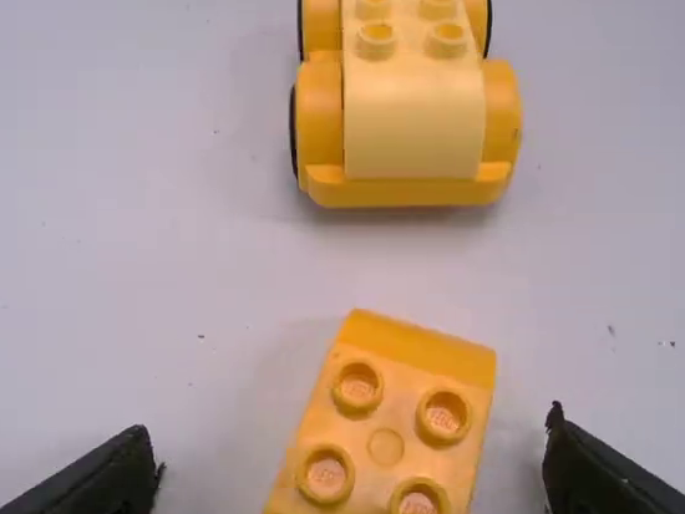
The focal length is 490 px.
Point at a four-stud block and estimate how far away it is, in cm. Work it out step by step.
Pixel: (401, 433)
Opposite edges: (295, 434), (474, 487)
Size in the image = √((474 − 295)² + (487 − 434)²) = 187 px
Real size ≈ 3.1 cm
Distance from the camera = focal length × real size ÷ size in the image = 490 × 3.1 ÷ 187 = 8.1 cm
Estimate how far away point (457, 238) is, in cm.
13.3
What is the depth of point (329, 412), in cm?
8.6
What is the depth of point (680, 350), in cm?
11.5
